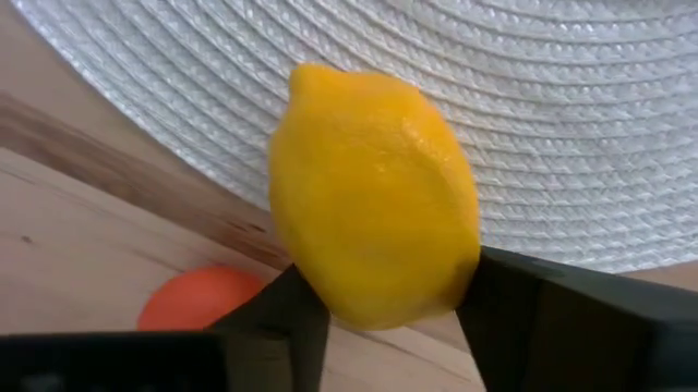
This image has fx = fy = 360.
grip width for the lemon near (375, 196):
4.9 cm
